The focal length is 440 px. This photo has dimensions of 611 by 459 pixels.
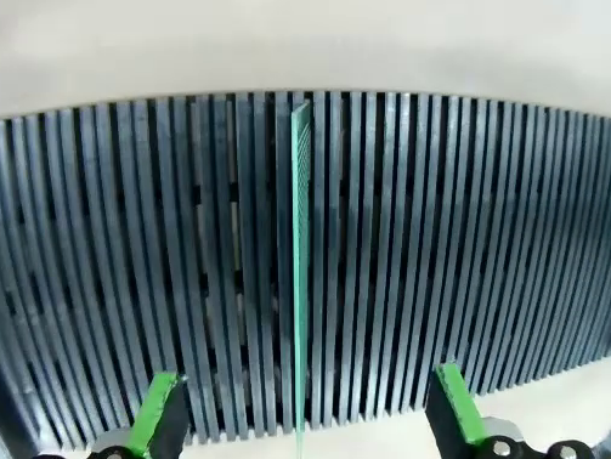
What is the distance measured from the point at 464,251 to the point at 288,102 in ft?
0.378

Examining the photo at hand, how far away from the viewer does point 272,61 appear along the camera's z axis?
19.0cm

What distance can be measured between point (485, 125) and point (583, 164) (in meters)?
0.075

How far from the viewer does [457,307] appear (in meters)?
0.226

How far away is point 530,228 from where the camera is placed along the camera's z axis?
0.730ft

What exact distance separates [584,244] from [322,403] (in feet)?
0.610

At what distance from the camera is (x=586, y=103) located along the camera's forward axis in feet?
0.762

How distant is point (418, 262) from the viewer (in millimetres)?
214

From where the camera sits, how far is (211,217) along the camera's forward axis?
18.1 centimetres

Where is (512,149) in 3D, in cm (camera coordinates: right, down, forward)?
(10.4, -4.1, 20.4)

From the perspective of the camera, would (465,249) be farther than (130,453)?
Yes

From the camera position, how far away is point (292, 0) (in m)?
0.183

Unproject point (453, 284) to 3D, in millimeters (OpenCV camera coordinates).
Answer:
(78, 29, 222)

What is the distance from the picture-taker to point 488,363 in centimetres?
24.5

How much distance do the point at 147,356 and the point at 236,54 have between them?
14.7 cm

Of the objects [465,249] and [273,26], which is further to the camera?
[465,249]

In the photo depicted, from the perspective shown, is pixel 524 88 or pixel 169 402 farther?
pixel 524 88

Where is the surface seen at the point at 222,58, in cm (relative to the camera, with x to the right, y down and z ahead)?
(-3.7, -7.6, 18.5)

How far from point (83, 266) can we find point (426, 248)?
0.525ft

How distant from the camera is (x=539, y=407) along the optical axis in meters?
0.311

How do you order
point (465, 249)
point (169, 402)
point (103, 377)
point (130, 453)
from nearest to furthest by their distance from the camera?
point (130, 453)
point (169, 402)
point (103, 377)
point (465, 249)

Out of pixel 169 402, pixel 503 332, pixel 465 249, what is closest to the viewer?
pixel 169 402

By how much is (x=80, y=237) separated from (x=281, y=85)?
0.111 m
